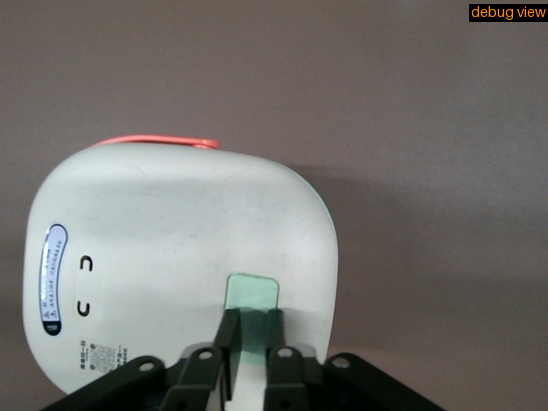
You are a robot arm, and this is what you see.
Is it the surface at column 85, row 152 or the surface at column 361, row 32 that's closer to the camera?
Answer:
surface at column 85, row 152
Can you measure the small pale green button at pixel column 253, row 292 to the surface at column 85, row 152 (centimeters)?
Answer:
11.8
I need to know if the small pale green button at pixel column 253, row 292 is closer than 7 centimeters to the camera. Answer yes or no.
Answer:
No.
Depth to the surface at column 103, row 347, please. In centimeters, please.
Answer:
17.8
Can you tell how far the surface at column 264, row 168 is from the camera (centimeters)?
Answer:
17.4
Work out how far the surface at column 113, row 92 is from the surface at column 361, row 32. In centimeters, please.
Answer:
27.5
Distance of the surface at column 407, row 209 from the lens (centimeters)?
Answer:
33.1
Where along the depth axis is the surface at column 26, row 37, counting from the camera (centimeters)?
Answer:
37.9
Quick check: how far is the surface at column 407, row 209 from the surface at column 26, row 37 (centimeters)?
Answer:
46.8
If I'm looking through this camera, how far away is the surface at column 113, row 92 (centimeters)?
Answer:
36.8
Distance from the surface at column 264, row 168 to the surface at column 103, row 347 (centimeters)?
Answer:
13.1
